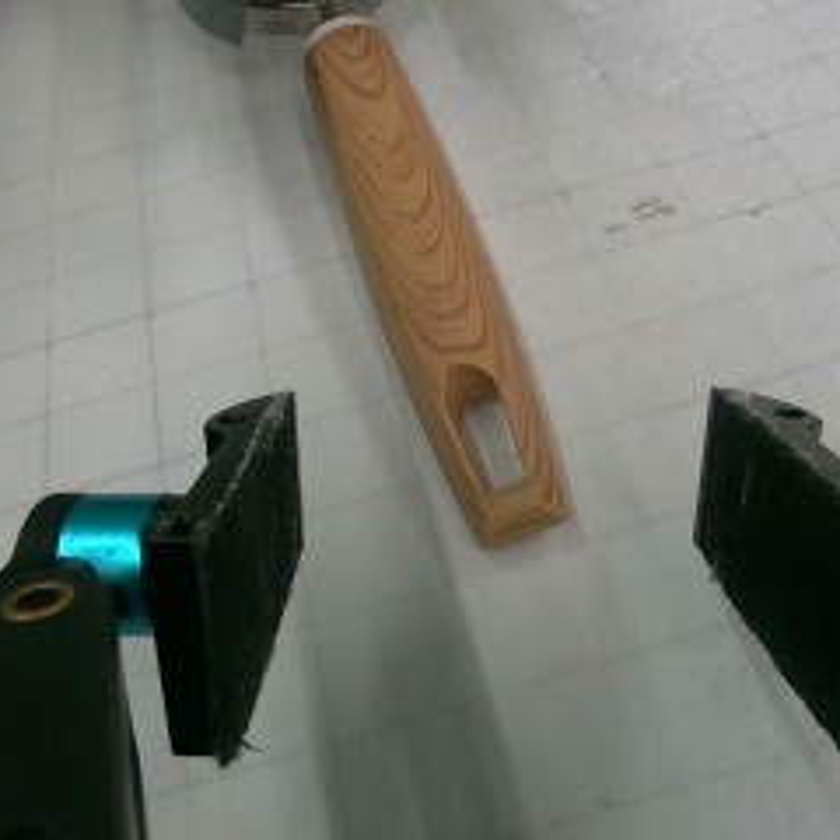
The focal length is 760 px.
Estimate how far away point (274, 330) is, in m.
0.162
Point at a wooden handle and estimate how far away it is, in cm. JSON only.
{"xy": [414, 236], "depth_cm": 14.1}
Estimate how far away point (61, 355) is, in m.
0.167
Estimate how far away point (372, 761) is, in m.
0.117
